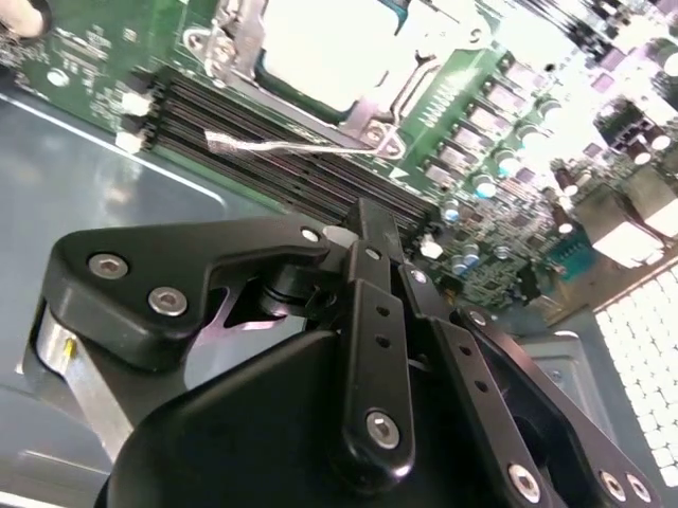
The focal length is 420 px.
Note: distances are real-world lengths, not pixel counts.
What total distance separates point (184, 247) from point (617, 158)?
18.6 cm

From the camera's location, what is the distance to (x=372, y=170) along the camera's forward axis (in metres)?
0.20

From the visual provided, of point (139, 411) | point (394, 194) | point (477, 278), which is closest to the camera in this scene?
point (139, 411)

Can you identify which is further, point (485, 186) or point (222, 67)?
point (485, 186)

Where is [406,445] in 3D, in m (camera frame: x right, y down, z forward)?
(0.010, 0.029, 0.063)

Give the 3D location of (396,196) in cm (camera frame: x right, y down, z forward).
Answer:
(2.9, -2.7, 20.8)

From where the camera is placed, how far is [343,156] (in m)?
0.20

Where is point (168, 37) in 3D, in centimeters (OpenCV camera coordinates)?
(-6.9, -8.7, 16.9)

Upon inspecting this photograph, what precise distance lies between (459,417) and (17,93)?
23.0cm

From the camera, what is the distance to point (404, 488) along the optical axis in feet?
0.21

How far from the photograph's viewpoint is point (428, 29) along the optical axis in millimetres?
152

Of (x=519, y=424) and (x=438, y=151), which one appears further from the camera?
(x=438, y=151)

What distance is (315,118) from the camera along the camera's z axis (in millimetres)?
181

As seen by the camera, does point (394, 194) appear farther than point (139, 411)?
Yes

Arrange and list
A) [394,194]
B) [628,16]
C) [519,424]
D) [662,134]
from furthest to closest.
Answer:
1. [394,194]
2. [662,134]
3. [628,16]
4. [519,424]

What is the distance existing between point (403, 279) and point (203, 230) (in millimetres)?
57

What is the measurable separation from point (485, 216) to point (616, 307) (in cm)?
7.1

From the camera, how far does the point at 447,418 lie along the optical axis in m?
0.08

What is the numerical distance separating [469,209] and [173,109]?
14.7 cm

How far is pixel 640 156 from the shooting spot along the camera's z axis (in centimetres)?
16.8

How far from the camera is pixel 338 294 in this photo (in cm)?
10.7

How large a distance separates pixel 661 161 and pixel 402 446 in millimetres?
186

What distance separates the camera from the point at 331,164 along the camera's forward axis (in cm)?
20.1
